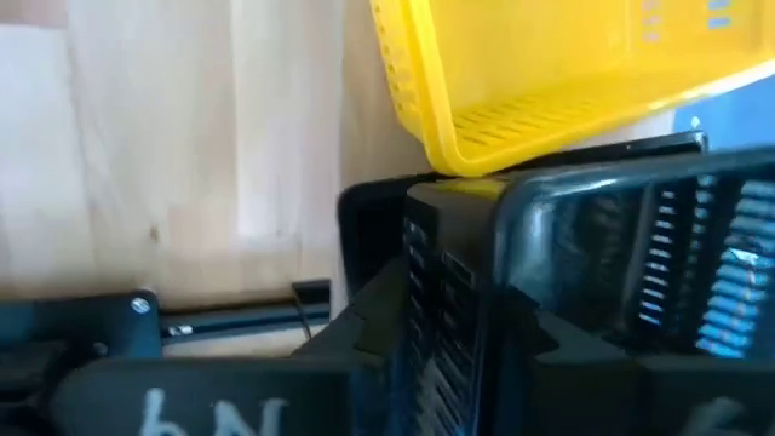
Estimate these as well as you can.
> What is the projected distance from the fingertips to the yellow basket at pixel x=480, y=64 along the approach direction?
roughly 0.208 meters
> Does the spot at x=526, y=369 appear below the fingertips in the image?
yes
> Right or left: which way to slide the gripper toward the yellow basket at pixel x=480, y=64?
right
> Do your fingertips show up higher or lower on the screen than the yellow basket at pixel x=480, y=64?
lower
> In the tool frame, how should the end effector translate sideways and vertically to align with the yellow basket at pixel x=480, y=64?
0.057 meters right, then 0.059 meters up
